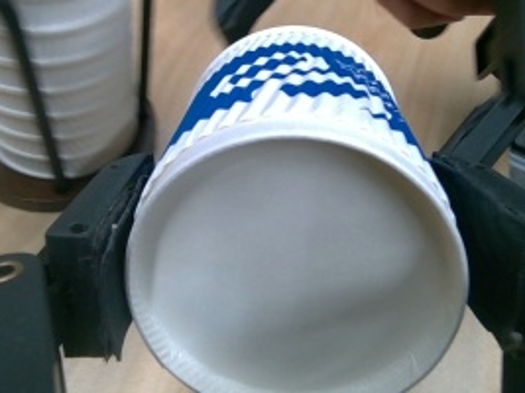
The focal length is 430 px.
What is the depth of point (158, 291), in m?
0.077
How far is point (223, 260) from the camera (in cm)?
7.3
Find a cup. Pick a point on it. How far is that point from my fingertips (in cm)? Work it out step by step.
Where the fingertips would meet: pixel (282, 185), depth ≈ 11.4 cm
Cup: pixel (295, 264), depth ≈ 7.3 cm
Ahead = object depth - fingertip depth = 7.3 - 11.4 = -4.1 cm
Right of the fingertips ≈ -0.1 cm
Down from the fingertips ≈ 1.1 cm
Total distance = √(ahead² + right² + down²) = √((-4.1)² + (-0.1)² + 1.1²) = 4.2 cm
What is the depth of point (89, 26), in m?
0.162
